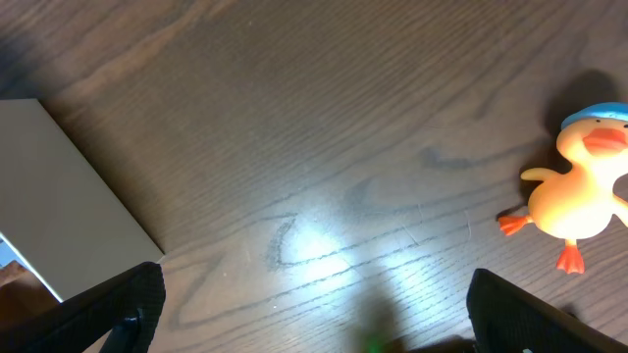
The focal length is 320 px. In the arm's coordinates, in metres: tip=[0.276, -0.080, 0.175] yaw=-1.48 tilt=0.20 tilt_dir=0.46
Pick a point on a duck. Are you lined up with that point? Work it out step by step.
Duck: at (574, 202)
Going straight down, the gripper lands at: (327, 162)
Gap right in the image ≈ 0.181 m
Gap up in the image ≈ -0.017 m
Image right, in the arm's axes = (cos(yaw), sin(yaw)) = (cos(-1.48), sin(-1.48)) = (0.091, -0.996)
Image up, in the arm's axes = (-sin(yaw), cos(yaw)) = (0.996, 0.091)
Move = gap right · image right + gap up · image up = 0.181 · (0.091, -0.996) + (-0.017) · (0.996, 0.091) = (0.000, -0.182) m
New position = tip + move = (0.276, -0.080) + (0.000, -0.182) = (0.276, -0.262) m
Length of the move = √(0.000² + (-0.182)²) = 0.182 m
Lined up (within 0.02 m)? 0.182 ≥ 0.02, so no
